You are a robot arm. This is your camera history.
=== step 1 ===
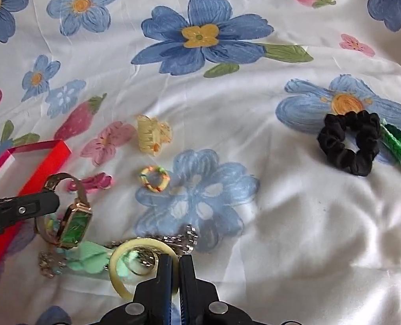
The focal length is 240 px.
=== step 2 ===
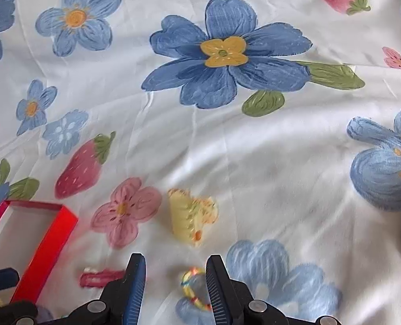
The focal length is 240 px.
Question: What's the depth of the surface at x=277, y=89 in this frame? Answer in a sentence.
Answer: The surface at x=277, y=89 is at a depth of 29.4cm.

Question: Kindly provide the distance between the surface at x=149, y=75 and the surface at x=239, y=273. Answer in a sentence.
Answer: As the crow flies, the surface at x=149, y=75 to the surface at x=239, y=273 is 36.3cm.

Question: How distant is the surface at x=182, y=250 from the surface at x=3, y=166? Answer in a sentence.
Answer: distance from the surface at x=3, y=166 to the surface at x=182, y=250 is roughly 49.2cm

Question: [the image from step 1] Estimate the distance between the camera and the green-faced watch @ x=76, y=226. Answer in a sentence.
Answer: Along the camera's viewing axis, the green-faced watch @ x=76, y=226 is 15.5cm out.

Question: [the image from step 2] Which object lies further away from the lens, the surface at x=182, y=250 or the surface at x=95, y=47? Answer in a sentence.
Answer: When the surface at x=182, y=250 and the surface at x=95, y=47 are compared by camera distance, the farther is the surface at x=95, y=47.

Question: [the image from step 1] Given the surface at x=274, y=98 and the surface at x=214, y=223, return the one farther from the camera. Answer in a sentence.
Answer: For the surface at x=274, y=98 versus the surface at x=214, y=223, the deeper object is the surface at x=274, y=98.

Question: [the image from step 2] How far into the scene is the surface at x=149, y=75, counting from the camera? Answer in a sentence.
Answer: Along the camera's viewing axis, the surface at x=149, y=75 is 40.8cm out.

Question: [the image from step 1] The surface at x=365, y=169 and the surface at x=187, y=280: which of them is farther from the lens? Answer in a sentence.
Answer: Given the surface at x=365, y=169 and the surface at x=187, y=280, the farther one from the lens is the surface at x=365, y=169.

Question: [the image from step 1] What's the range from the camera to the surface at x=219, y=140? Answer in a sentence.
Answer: The camera sees the surface at x=219, y=140 at a depth of 24.7cm.

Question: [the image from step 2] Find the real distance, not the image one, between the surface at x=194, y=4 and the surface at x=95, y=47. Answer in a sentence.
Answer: As the crow flies, the surface at x=194, y=4 to the surface at x=95, y=47 is 20.5cm.

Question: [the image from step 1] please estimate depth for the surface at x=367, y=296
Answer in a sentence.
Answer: The distance between the lens and the surface at x=367, y=296 is 10.6cm.

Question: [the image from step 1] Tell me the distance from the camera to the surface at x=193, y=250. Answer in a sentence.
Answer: In camera coordinates, the surface at x=193, y=250 has a depth of 17.3cm.

